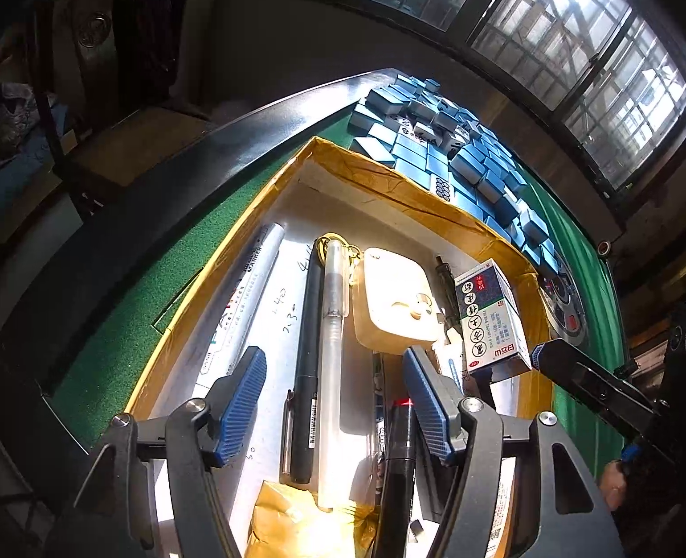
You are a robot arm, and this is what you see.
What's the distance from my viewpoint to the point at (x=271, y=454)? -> Its depth is about 11.0 centimetres.
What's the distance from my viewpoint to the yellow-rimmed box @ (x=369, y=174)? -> Its depth is about 18.9 centimetres.
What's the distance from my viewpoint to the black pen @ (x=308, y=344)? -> Its depth is about 13.6 centimetres.
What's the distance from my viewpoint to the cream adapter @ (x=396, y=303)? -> Its depth is about 14.5 centimetres.
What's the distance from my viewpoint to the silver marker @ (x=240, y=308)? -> Its depth is about 12.9 centimetres.
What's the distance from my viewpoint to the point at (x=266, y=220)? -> Its depth is about 16.9 centimetres.
